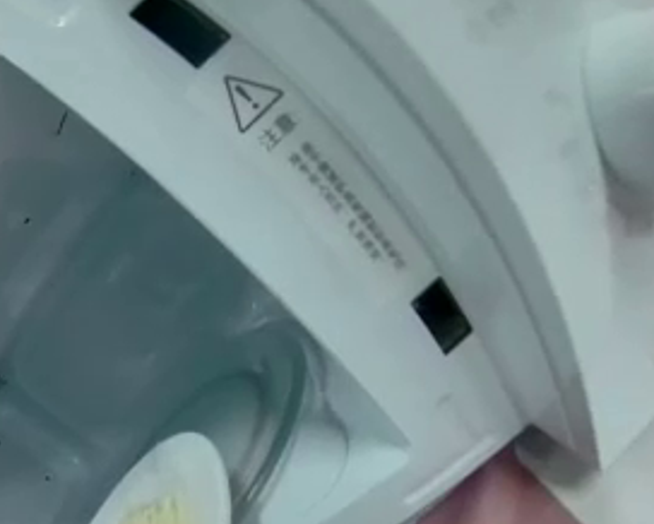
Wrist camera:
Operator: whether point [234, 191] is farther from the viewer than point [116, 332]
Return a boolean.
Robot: false
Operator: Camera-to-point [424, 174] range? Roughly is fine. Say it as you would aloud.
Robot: eight centimetres
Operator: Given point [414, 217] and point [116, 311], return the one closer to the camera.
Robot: point [414, 217]
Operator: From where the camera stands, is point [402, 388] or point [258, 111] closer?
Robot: point [258, 111]
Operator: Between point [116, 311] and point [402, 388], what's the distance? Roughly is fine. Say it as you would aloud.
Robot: twenty-nine centimetres
